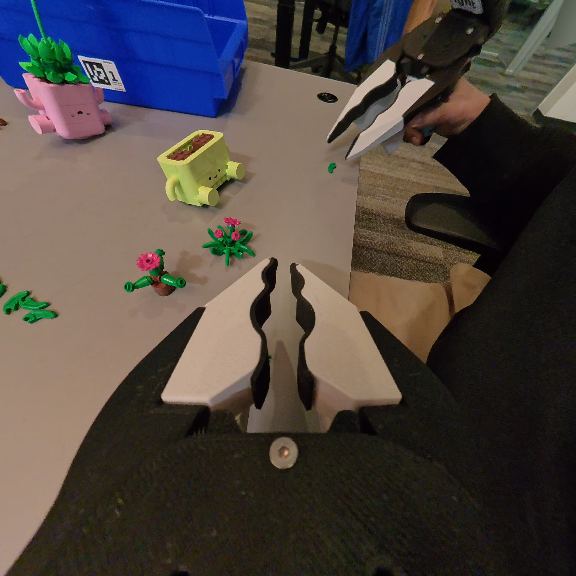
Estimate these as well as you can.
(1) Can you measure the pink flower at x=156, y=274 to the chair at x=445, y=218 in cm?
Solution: 33.5 cm
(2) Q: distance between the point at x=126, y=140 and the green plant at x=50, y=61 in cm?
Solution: 7.7 cm
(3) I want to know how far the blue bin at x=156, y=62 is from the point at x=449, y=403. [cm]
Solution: 40.7 cm
